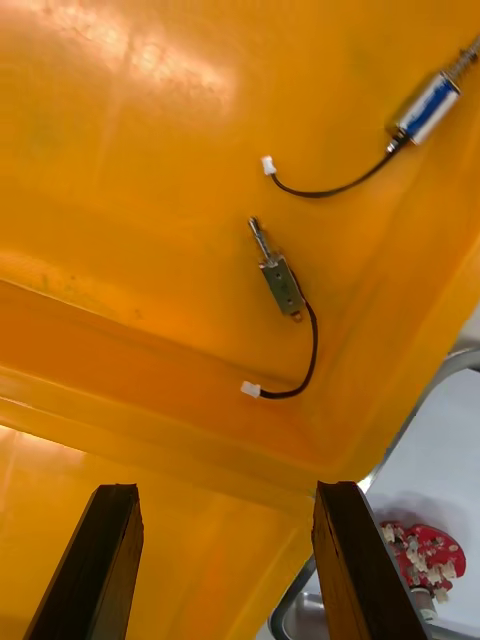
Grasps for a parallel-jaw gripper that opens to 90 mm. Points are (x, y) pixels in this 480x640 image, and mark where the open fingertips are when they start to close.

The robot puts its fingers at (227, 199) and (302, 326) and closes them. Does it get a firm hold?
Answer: No

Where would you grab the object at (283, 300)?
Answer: [[242, 277], [302, 249]]

